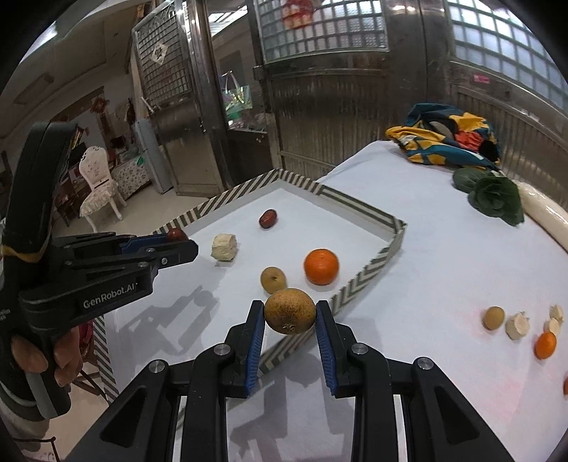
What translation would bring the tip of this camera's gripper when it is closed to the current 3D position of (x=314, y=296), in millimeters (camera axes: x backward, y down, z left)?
(-73, 4, -26)

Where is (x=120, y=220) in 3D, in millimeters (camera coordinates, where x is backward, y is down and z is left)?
(-2150, -399, 2073)

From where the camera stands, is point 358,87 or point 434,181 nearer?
point 434,181

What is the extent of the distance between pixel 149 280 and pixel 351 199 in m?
0.233

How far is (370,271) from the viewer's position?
186mm

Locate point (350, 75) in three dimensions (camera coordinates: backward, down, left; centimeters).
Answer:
(-55.5, -62.0, -22.8)

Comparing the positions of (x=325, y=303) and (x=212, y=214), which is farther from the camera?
(x=212, y=214)

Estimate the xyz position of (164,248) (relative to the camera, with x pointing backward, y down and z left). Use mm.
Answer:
(-147, -3, 92)

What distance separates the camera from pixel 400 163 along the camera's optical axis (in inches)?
15.91

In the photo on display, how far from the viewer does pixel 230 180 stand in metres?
1.927

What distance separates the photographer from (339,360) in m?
0.073

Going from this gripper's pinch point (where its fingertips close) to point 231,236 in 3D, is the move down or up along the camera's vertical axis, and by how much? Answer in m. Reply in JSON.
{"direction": "up", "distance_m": 0.054}

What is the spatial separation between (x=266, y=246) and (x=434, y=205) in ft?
0.887

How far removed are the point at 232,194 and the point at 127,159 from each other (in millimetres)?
4325

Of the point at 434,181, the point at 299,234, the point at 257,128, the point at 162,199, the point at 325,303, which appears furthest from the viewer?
the point at 162,199

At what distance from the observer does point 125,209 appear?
91.83 inches

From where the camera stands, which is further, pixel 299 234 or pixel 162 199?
pixel 162 199

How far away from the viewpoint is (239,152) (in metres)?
1.690

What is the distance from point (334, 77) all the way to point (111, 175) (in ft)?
9.903

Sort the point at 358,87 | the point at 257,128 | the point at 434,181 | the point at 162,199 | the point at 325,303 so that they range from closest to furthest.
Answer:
the point at 325,303 < the point at 434,181 < the point at 358,87 < the point at 257,128 < the point at 162,199

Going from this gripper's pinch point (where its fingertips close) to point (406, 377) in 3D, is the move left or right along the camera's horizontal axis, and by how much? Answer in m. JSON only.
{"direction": "right", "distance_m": 0.044}

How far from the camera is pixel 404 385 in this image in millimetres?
61

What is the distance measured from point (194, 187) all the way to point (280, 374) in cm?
230.7

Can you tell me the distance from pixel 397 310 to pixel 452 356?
73mm

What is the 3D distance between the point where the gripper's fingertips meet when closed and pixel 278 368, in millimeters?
64

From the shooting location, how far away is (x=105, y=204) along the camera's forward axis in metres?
1.921

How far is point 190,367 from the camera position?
0.071 m
